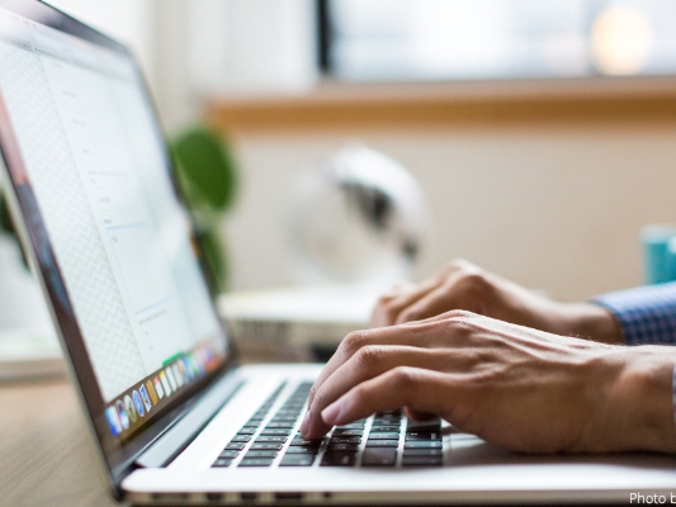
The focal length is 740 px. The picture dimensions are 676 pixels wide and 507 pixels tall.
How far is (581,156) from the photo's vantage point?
1450mm

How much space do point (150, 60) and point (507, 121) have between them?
30.3 inches

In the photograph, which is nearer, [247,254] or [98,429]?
[98,429]

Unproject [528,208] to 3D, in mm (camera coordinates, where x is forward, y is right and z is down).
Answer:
(1478, 386, -91)

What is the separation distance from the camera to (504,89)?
1474 millimetres

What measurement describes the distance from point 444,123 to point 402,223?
0.45 m

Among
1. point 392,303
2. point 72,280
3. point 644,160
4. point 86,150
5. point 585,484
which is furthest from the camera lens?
point 644,160

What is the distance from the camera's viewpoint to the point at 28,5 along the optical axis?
0.49 m

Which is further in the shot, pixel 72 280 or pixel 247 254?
pixel 247 254

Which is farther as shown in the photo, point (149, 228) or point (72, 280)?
point (149, 228)

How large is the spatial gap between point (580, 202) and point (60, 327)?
1251 mm

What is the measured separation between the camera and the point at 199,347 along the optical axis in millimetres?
632

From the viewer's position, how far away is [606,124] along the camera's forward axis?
1.44 meters

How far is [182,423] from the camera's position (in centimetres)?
49

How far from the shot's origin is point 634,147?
4.69 feet

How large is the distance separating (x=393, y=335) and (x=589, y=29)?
4.61 feet

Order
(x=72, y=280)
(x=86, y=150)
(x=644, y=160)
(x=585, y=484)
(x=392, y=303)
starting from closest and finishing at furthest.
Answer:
(x=585, y=484) → (x=72, y=280) → (x=86, y=150) → (x=392, y=303) → (x=644, y=160)

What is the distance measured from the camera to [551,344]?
461mm

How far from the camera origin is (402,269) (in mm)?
1136

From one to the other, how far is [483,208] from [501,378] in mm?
1105

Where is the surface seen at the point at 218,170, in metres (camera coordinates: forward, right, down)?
(1.22, -0.20, -0.14)

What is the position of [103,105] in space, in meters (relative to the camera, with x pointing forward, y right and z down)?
(0.58, -0.18, -0.11)

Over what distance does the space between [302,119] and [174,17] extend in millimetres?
363
